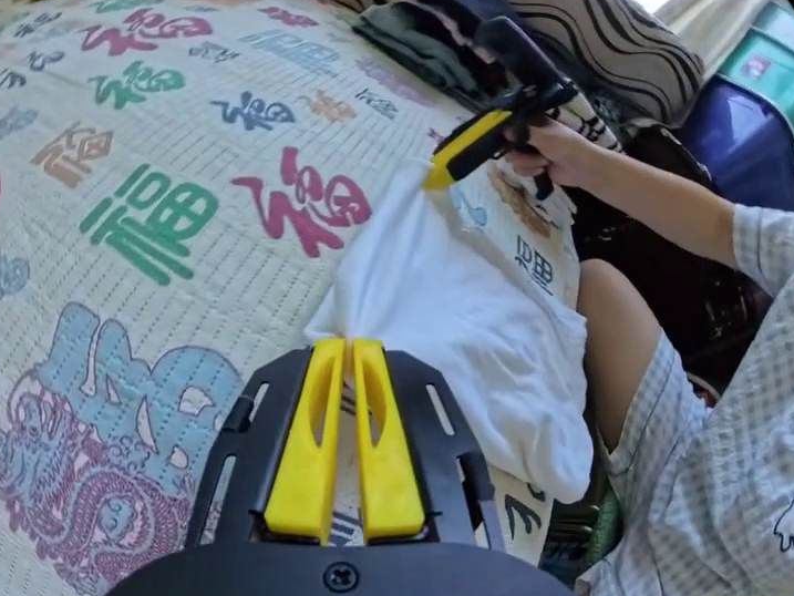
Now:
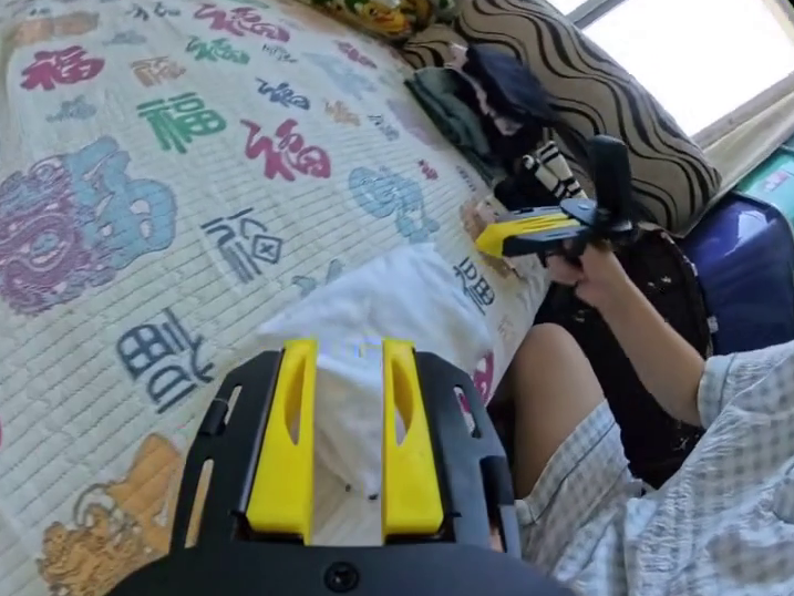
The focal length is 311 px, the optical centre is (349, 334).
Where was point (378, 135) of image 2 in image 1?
[379, 119]
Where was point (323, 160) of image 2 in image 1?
[354, 192]
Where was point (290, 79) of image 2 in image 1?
[248, 83]
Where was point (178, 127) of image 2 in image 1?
[158, 236]
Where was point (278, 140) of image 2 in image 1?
[291, 189]
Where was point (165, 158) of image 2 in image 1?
[173, 300]
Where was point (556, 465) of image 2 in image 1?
[635, 415]
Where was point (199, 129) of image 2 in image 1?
[186, 224]
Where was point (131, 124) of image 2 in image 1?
[89, 263]
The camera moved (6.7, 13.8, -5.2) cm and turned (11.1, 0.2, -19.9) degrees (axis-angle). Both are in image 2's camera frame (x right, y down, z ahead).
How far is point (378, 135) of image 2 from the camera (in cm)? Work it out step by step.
Match in image 1: (379, 119)
Lens distortion: too large to triangulate
Depth by eye ≈ 42.5 cm
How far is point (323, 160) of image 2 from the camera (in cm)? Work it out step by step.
Match in image 1: (354, 192)
Lens distortion: too large to triangulate
Depth by eye ≈ 33.4 cm
